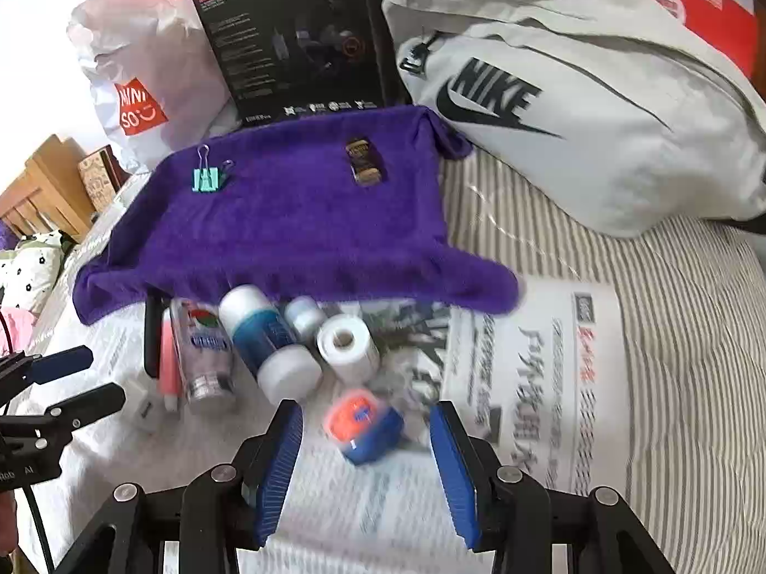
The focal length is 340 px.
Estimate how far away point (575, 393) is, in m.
0.167
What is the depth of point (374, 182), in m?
0.284
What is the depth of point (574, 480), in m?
0.146
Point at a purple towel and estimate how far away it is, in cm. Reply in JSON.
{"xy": [293, 225], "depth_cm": 27.5}
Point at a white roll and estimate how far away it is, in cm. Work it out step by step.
Pixel: (348, 349)
Edges: (324, 360), (372, 339)
Size in pixels = √((372 − 324)² + (360 − 339)²) = 52 px
Real size ≈ 2.8 cm
Distance from the camera = focal length × real size / size in pixels = 340 × 2.8 / 52 = 18.3 cm
